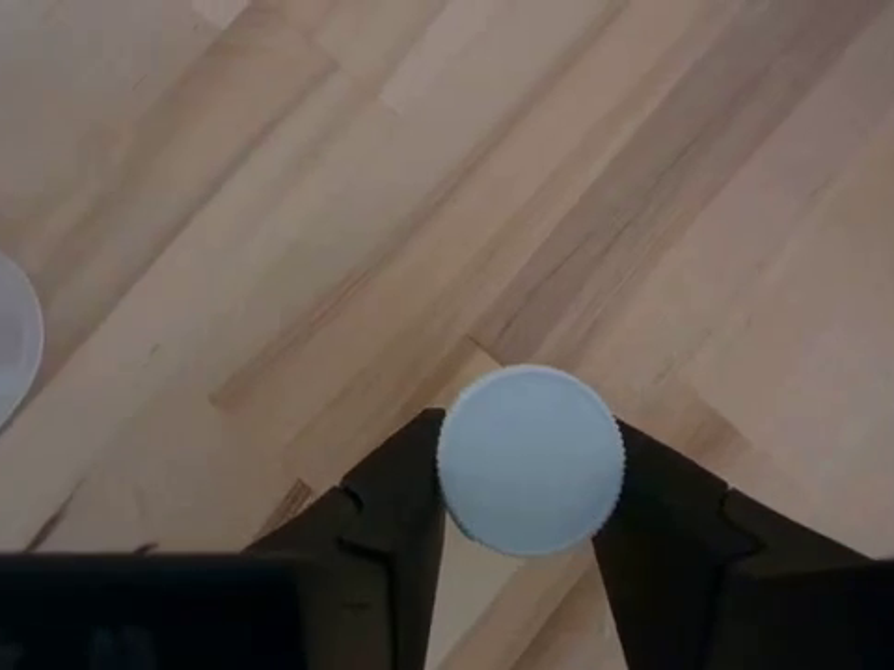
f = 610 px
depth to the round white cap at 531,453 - 9 centimeters.
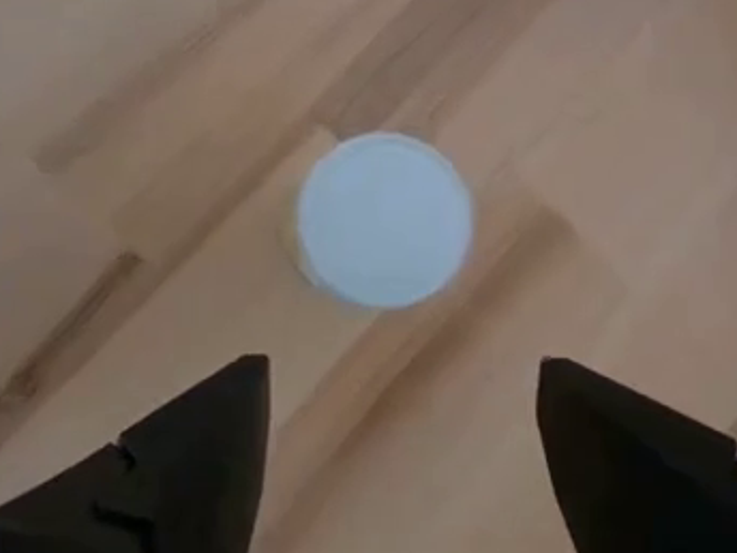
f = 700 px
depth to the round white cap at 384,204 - 11 centimeters.
